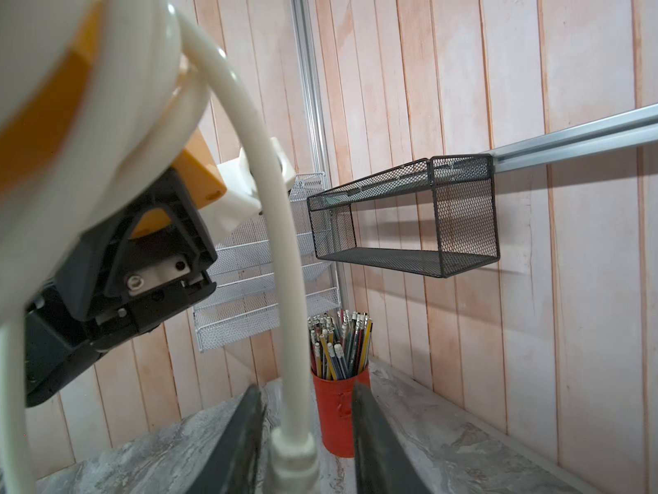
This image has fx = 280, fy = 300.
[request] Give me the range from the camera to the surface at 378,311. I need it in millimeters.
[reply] 699 millimetres
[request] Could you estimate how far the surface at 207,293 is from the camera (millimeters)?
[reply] 141 millimetres
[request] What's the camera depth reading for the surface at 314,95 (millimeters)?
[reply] 738 millimetres
